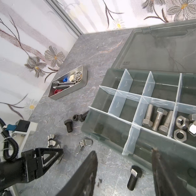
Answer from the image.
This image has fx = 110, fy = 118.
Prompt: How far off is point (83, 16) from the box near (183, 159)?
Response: 70.6 centimeters

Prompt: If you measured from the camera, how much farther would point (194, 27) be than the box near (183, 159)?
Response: 7.1 centimeters

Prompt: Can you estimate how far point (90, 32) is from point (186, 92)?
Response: 62.8 centimeters

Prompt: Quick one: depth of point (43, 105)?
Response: 62.3 centimeters

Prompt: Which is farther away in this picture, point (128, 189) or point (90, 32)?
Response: point (90, 32)

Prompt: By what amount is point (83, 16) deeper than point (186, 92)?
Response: 38.5 centimeters

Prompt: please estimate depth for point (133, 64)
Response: 35.8 centimeters

